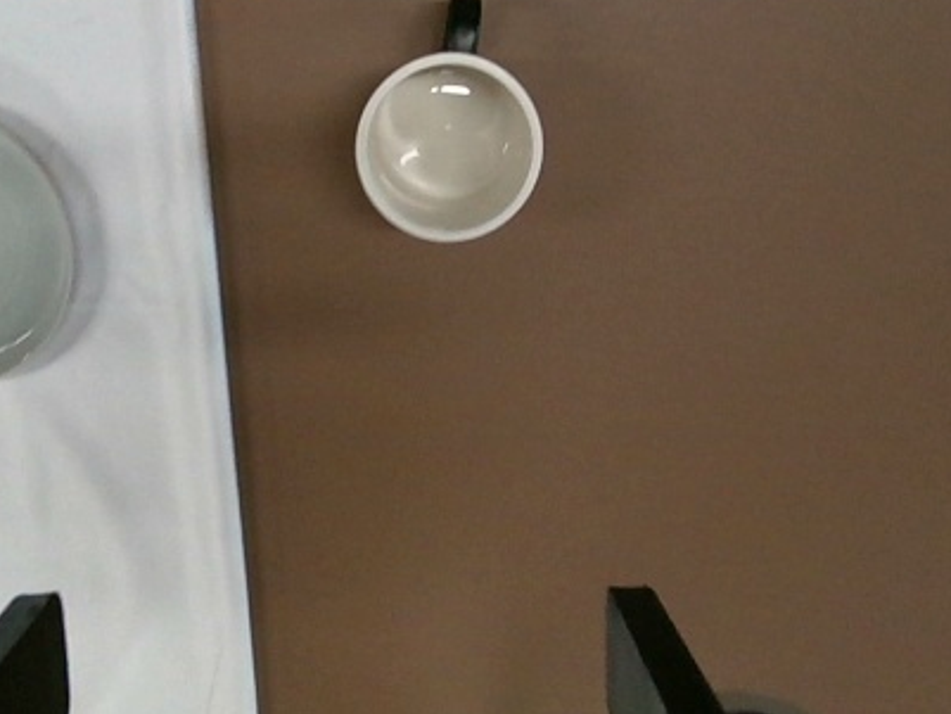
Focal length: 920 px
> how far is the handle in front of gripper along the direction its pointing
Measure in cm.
The handle: 35.1 cm.
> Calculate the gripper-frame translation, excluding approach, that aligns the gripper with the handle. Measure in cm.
5.0 cm right and 15.1 cm up, then it's aligned.
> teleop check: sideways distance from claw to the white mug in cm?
4.7 cm right, roughly.
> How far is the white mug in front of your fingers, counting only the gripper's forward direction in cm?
Roughly 39.9 cm ahead of the tips.
